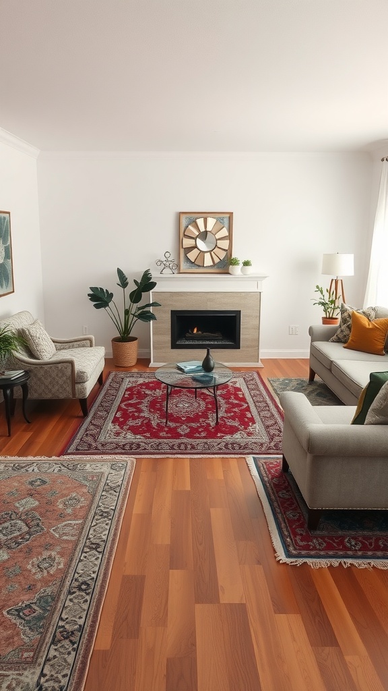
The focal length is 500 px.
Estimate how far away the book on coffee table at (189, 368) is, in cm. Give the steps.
Endpoints: (177, 368), (202, 365)
Physical span ~ 23.8 cm
Span in the image = sqrt((202 - 177)**2 + (368 - 365)**2) = 25 px
Distance from the camera = focal length * physical span / span in the image = 500 * 23.8 / 25 = 476.0 cm
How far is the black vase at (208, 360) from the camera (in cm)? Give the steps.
Endpoints: (210, 349), (203, 369)
Physical span ~ 19.3 cm
Span in the image = sqrt((210 - 203)**2 + (369 - 349)**2) = 21 px
Distance from the camera = focal length * physical span / span in the image = 500 * 19.3 / 21 = 459.5 cm
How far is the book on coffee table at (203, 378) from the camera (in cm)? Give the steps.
Endpoints: (192, 377), (215, 380)
Physical span ~ 20.3 cm
Span in the image = sqrt((215 - 192)**2 + (380 - 377)**2) = 23 px
Distance from the camera = focal length * physical span / span in the image = 500 * 20.3 / 23 = 441.3 cm
